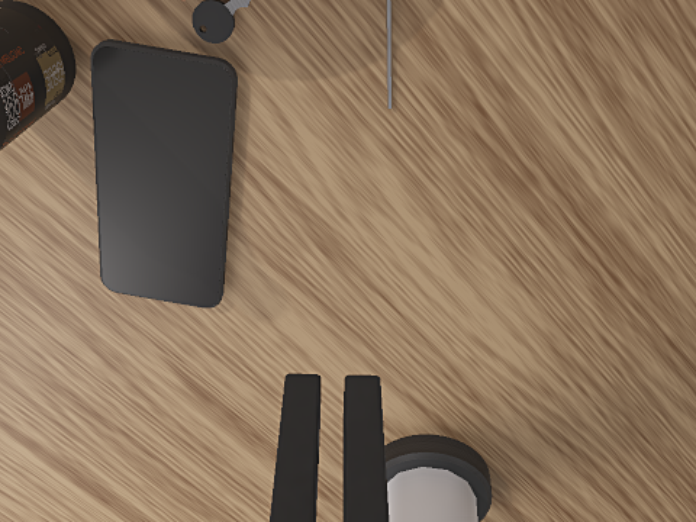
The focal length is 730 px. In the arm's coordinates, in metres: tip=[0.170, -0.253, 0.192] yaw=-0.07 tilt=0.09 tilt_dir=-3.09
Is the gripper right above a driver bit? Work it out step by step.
Driver bit: pixel (389, 52)
Where the gripper would land: (386, 52)
Gap right in the picture ≈ 0.002 m
Gap up in the picture ≈ 0.000 m
Picture right, in the arm's axes = (cos(yaw), sin(yaw)) = (cos(-0.07), sin(-0.07)) = (0.998, -0.070)
Picture up, in the arm's axes = (-sin(yaw), cos(yaw)) = (0.070, 0.998)
Move = gap right × picture right + gap up × picture up = 0.002 × (0.998, -0.070) + 0.000 × (0.070, 0.998) = (0.002, 0.000) m
Goal = tip + move = (0.170, -0.253) + (0.002, 0.000) = (0.172, -0.253) m
Distance to move = √(0.002² + 0.000²) = 0.002 m
Lined up (within 0.02 m)? 0.002 < 0.02, so yes
